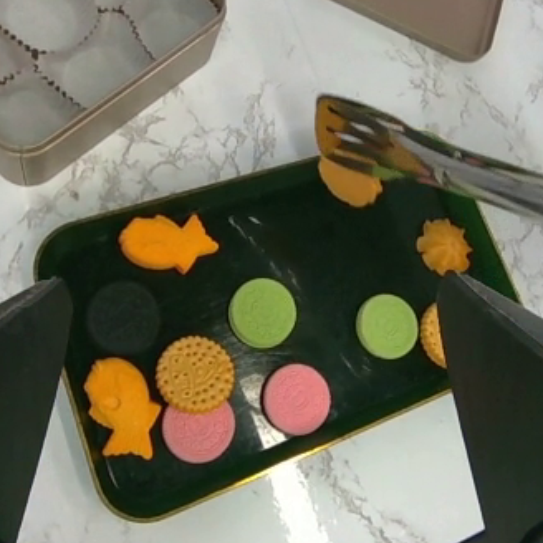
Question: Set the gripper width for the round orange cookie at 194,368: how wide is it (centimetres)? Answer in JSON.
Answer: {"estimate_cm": 4.6}

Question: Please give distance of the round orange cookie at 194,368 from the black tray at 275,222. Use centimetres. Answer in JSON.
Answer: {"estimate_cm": 11.7}

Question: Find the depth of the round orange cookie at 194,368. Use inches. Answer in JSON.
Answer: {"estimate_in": 15.6}

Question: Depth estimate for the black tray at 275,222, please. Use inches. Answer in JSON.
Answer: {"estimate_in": 17.9}

